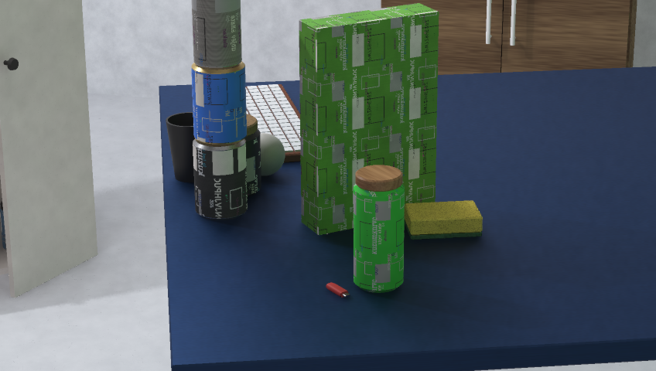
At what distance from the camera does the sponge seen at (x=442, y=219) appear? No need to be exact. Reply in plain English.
That's 219 cm.

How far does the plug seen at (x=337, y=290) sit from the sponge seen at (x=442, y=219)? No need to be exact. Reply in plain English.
About 23 cm.

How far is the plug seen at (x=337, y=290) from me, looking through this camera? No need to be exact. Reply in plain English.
Roughly 203 cm.

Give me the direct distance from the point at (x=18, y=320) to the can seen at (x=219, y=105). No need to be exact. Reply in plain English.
150 cm or so.

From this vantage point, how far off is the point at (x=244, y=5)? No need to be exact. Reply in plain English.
483 cm or so.

